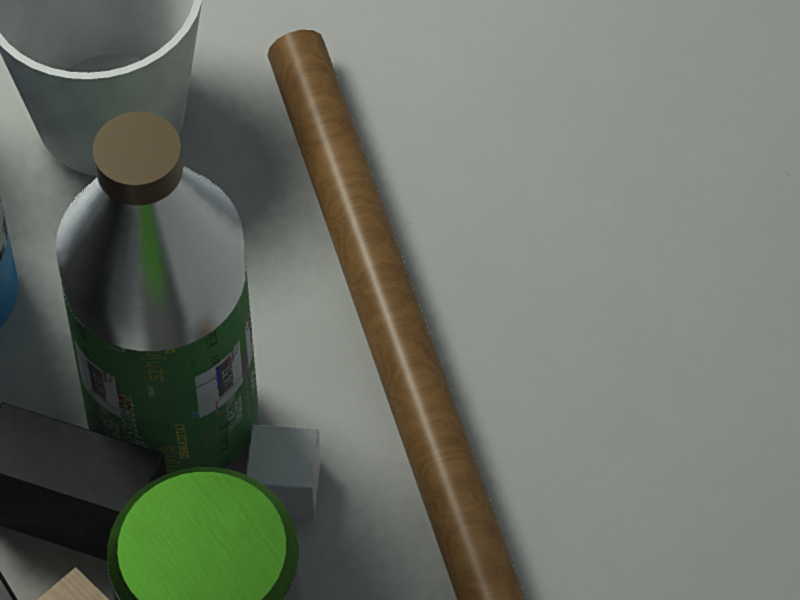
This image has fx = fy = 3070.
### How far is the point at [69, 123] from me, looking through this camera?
1.24 metres

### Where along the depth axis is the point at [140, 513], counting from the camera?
1.06 metres

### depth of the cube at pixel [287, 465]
1.18 metres

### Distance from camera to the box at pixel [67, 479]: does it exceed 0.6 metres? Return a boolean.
True

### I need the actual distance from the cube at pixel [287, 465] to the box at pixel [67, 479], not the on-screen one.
0.09 metres

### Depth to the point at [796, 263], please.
1.26 metres

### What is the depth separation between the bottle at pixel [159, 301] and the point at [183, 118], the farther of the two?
0.21 metres

